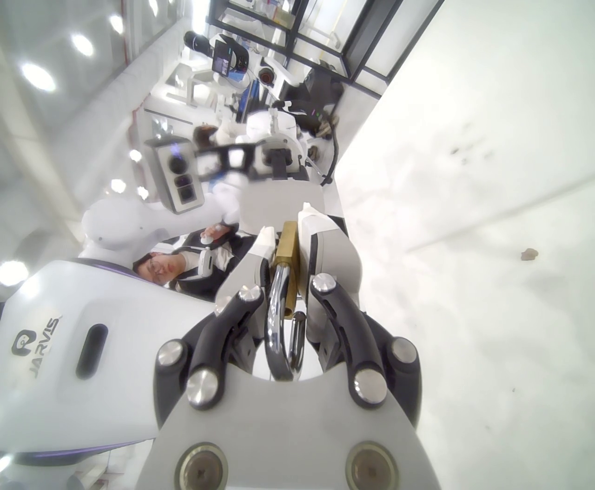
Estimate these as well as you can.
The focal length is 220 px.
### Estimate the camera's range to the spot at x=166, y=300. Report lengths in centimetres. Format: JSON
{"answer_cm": 37.2}

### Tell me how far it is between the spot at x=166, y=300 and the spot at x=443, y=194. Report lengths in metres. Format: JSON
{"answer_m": 0.452}

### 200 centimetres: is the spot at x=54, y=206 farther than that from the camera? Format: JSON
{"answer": true}

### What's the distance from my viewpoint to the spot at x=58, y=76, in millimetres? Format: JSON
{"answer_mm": 2915}

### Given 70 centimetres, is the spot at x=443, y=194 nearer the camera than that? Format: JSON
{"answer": true}

